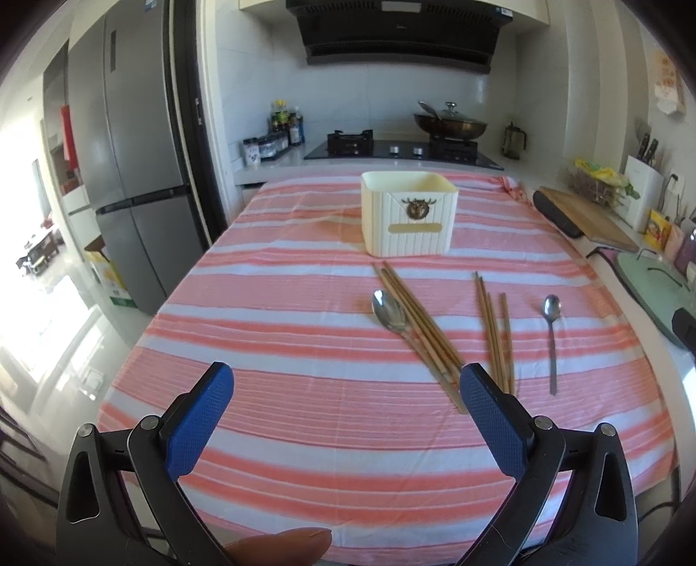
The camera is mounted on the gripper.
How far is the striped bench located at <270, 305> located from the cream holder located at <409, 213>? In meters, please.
about 0.263 meters

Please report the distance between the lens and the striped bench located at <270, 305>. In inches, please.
about 15.4 inches

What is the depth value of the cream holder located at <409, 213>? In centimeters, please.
about 41.8 centimeters

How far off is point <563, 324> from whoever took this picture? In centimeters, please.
about 32.1 centimeters

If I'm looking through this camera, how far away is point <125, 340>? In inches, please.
about 51.4 inches

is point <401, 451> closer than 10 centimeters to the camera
no

